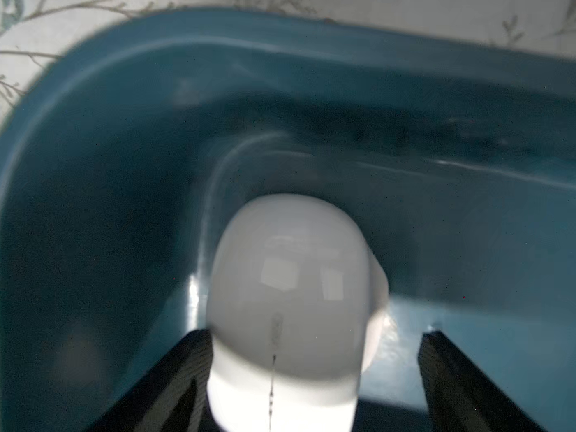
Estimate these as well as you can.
What's the depth of the mouse in this frame in centimetres? Format: JSON
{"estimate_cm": 8.8}
